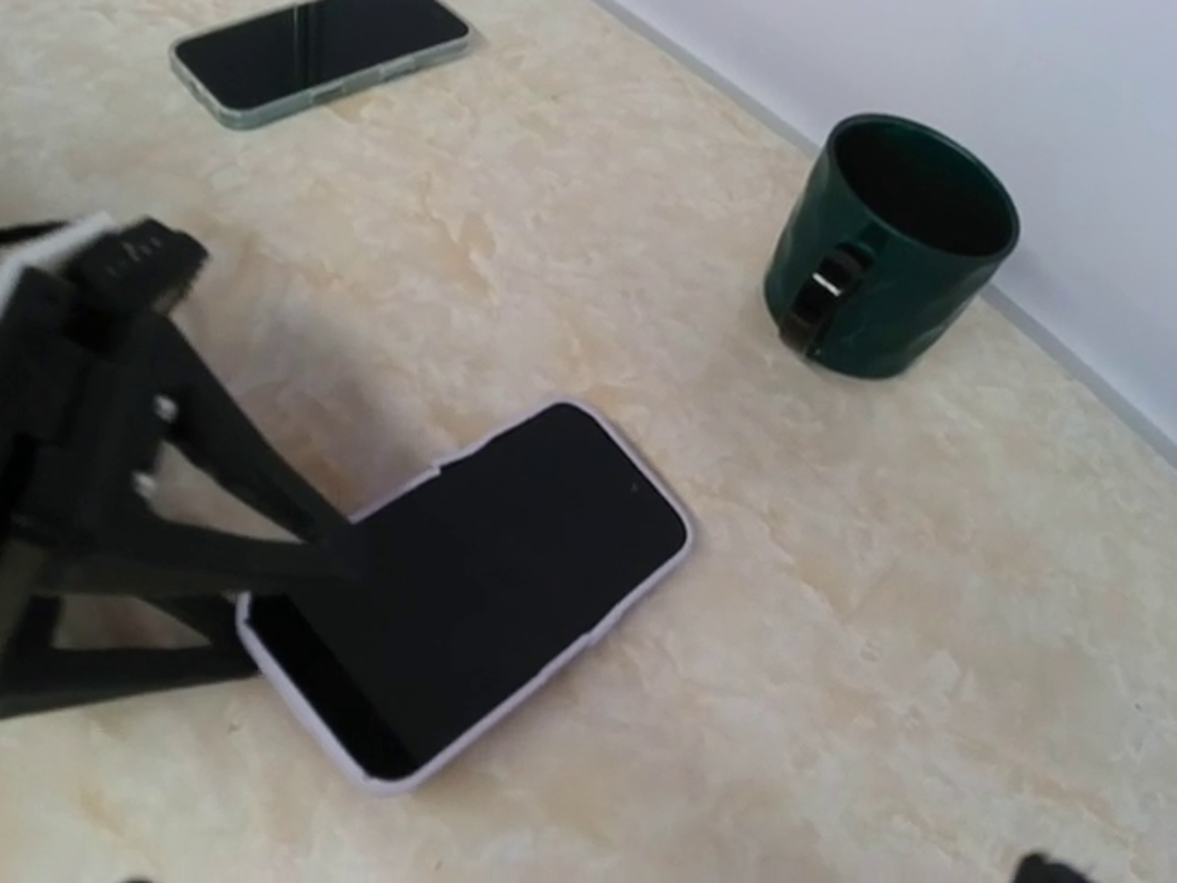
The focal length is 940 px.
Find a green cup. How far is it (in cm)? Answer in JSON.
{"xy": [892, 241], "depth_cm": 33.9}
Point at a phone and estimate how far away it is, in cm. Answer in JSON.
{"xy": [488, 580], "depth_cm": 30.2}
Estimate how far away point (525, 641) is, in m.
0.293
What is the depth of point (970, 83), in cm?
44.3
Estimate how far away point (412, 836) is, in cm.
26.2
